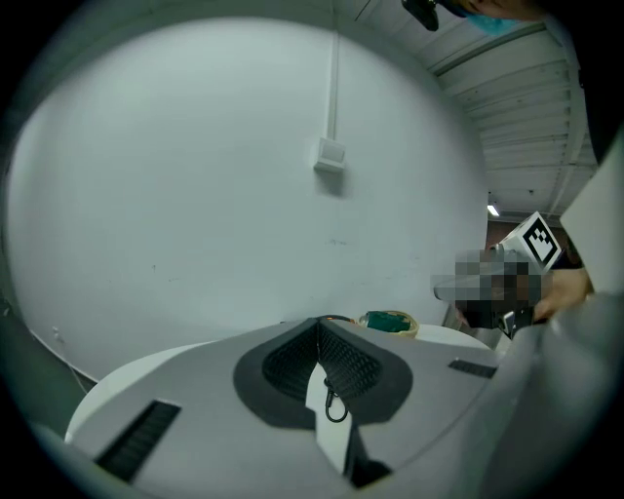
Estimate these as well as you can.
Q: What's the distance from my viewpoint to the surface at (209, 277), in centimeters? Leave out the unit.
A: 36.1
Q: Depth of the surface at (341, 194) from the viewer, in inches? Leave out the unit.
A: 18.1
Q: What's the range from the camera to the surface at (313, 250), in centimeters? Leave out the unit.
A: 45.3
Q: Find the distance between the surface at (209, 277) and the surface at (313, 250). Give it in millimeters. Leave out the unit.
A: 317
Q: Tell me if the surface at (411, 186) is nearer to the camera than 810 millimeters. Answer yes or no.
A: yes
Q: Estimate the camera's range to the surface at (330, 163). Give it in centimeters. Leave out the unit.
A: 39.3
